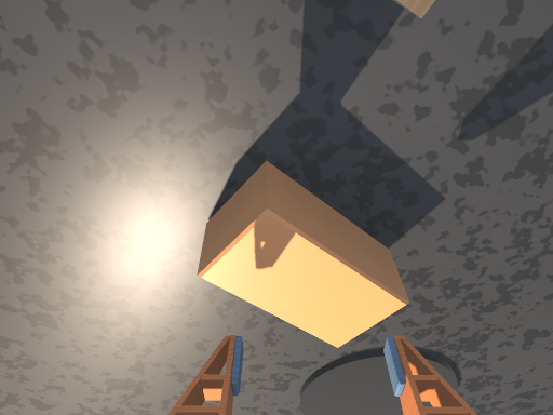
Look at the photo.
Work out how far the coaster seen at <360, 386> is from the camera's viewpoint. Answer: about 224 mm
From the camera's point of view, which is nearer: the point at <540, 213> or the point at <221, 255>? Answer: the point at <221, 255>
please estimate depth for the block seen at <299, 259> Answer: about 124 mm
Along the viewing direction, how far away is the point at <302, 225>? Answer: about 121 mm
